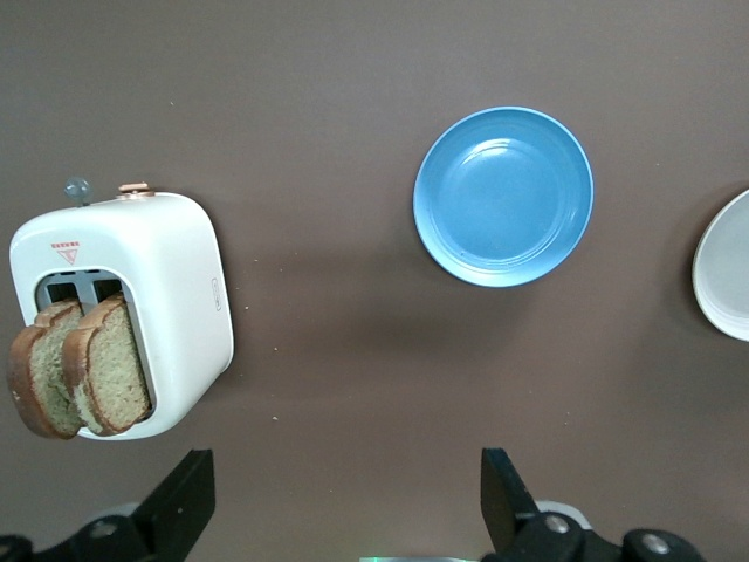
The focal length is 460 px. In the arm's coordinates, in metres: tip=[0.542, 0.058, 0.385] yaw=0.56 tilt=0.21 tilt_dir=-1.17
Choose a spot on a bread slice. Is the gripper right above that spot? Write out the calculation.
Bread slice: at (42, 401)
Where the gripper would land: (379, 240)
Offset right in the image ≈ -0.264 m
Offset up in the image ≈ -0.079 m
Image right, in the arm's axes = (cos(yaw), sin(yaw)) = (cos(0.56), sin(0.56)) = (0.847, 0.531)
Image up, in the arm's axes = (-sin(yaw), cos(yaw)) = (-0.531, 0.847)
Move = offset right × image right + offset up × image up = -0.264 × (0.847, 0.531) + (-0.079) × (-0.531, 0.847) = (-0.182, -0.207) m
New position = tip + move = (0.542, 0.058) + (-0.182, -0.207) = (0.360, -0.149) m
Length of the move = √((-0.182)² + (-0.207)²) = 0.276 m
Lined up (within 0.02 m)? 0.276 ≥ 0.02, so no
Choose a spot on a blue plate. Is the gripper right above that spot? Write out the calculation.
Blue plate: at (503, 193)
Where the gripper would land: (379, 240)
Offset right in the image ≈ 0.144 m
Offset up in the image ≈ 0.053 m
Image right, in the arm's axes = (cos(yaw), sin(yaw)) = (cos(0.56), sin(0.56)) = (0.847, 0.531)
Image up, in the arm's axes = (-sin(yaw), cos(yaw)) = (-0.531, 0.847)
Move = offset right × image right + offset up × image up = 0.144 × (0.847, 0.531) + 0.053 × (-0.531, 0.847) = (0.094, 0.121) m
New position = tip + move = (0.542, 0.058) + (0.094, 0.121) = (0.636, 0.179) m
Length of the move = √(0.094² + 0.121²) = 0.153 m
Lined up (within 0.02 m)? 0.153 ≥ 0.02, so no
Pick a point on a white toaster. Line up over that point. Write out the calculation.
White toaster: at (144, 245)
Where the gripper would land: (379, 240)
Offset right in the image ≈ -0.201 m
Offset up in the image ≈ 0.030 m
Image right, in the arm's axes = (cos(yaw), sin(yaw)) = (cos(0.56), sin(0.56)) = (0.847, 0.531)
Image up, in the arm's axes = (-sin(yaw), cos(yaw)) = (-0.531, 0.847)
Move = offset right × image right + offset up × image up = -0.201 × (0.847, 0.531) + 0.030 × (-0.531, 0.847) = (-0.186, -0.081) m
New position = tip + move = (0.542, 0.058) + (-0.186, -0.081) = (0.356, -0.023) m
Length of the move = √((-0.186)² + (-0.081)²) = 0.203 m
Lined up before the move (within 0.02 m)? 0.203 ≥ 0.02, so no
